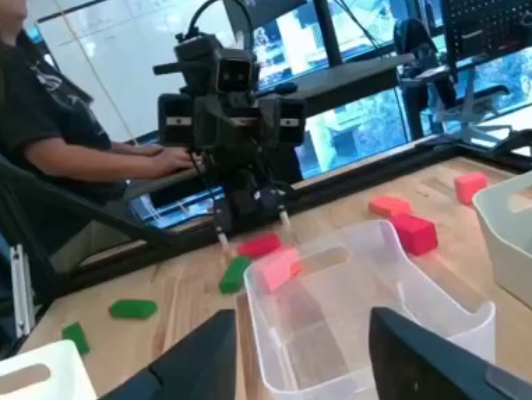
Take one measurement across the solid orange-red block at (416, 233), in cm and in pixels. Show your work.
Actual span: about 4.8 cm
Opposite edges: (409, 214), (424, 252)
Span in the image = sqrt((424 - 409)^2 + (252 - 214)^2) = 41 px
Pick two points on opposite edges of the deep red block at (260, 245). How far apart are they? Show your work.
Actual span: about 5.9 cm
Opposite edges: (242, 255), (278, 237)
Span in the image = sqrt((278 - 242)^2 + (255 - 237)^2) = 40 px
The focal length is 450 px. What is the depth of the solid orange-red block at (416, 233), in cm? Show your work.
Distance = focal length * actual span / span in the image = 450 * 4.8 / 41 = 52.7 cm
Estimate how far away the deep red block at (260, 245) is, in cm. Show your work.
Distance = focal length * actual span / span in the image = 450 * 5.9 / 40 = 66.4 cm
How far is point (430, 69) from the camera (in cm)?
251.9
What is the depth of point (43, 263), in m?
0.747
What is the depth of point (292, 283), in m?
0.435
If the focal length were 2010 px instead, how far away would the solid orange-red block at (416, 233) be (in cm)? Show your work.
Distance = focal length * actual span / span in the image = 2010 * 4.8 / 41 = 235.3 cm
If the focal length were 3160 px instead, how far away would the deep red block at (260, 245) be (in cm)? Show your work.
Distance = focal length * actual span / span in the image = 3160 * 5.9 / 40 = 466.1 cm
